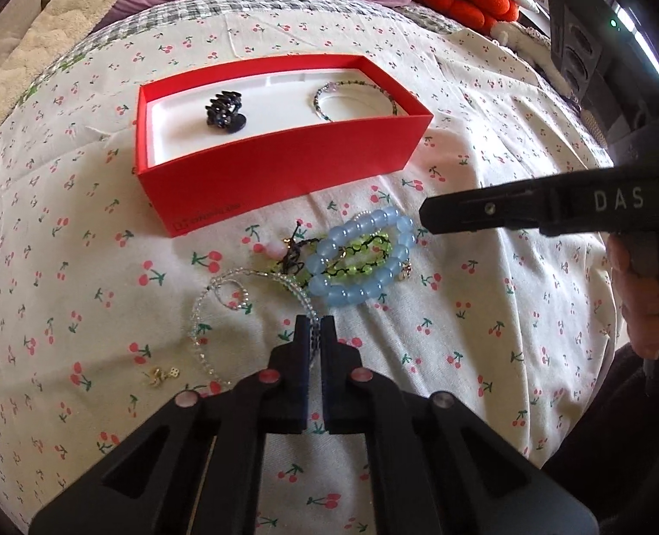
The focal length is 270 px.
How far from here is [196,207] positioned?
4.98 inches

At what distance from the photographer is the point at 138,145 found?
9.2cm

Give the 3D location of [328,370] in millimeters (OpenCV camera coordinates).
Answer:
(0, 35, 86)

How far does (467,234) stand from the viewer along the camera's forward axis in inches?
6.95

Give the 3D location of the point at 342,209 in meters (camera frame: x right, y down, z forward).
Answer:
(0.009, -0.037, 0.167)

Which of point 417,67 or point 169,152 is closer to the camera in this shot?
point 169,152

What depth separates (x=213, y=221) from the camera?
14.4cm

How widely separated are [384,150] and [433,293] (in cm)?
9.9

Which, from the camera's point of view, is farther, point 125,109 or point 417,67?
point 417,67

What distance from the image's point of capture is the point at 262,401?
7.1cm

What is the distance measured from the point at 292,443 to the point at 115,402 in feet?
0.317

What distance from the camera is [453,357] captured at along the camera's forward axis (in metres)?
0.145

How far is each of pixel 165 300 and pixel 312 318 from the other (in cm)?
7.6

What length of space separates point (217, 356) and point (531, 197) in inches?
6.09

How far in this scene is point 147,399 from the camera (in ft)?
0.324

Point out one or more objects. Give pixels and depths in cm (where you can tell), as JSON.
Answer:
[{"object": "cherry-print cloth", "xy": [476, 366], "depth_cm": 14.4}, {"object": "red box", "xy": [282, 167], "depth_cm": 13.3}, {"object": "pink bead", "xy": [275, 250], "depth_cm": 14.6}, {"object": "thin green-and-purple beaded bracelet", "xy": [351, 99]}, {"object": "chunky pale blue bead bracelet", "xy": [362, 262]}, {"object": "clear bead strand", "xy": [256, 284]}]

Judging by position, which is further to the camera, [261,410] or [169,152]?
[169,152]

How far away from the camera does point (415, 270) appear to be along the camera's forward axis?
0.549 ft
